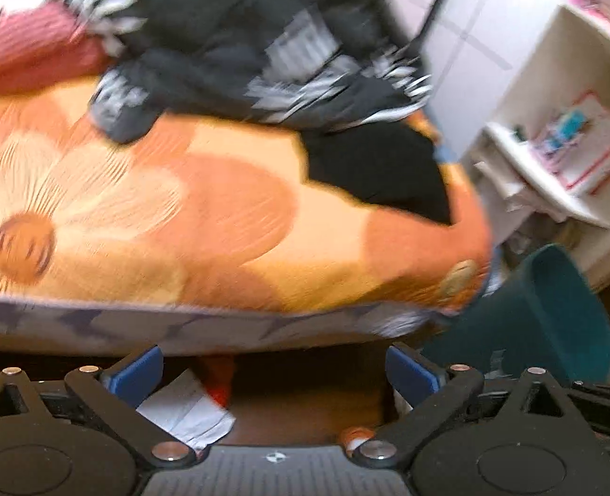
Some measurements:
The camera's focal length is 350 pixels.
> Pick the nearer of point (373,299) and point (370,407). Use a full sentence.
When point (373,299) and point (370,407) are compared by distance to the camera, the closer is point (373,299).
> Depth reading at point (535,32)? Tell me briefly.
The z-distance from the camera to point (535,32) is 23.7 inches.
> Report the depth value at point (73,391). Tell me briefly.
The camera is separated from point (73,391) by 2.8 inches.
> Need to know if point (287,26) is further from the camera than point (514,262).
no
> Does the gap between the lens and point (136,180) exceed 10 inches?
yes
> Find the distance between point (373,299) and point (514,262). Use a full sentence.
Point (514,262) lies at a distance from point (373,299) of about 33.4 inches.
